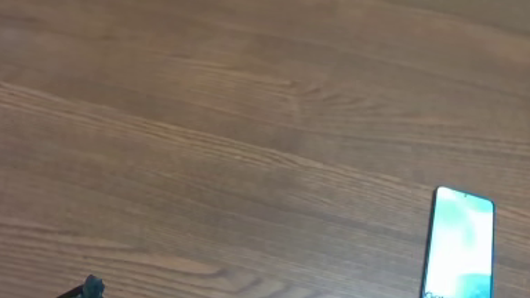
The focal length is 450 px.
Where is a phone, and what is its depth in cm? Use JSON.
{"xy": [458, 276], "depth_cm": 49.4}
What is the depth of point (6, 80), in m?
0.56
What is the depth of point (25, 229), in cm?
45.6
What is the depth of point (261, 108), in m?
0.59
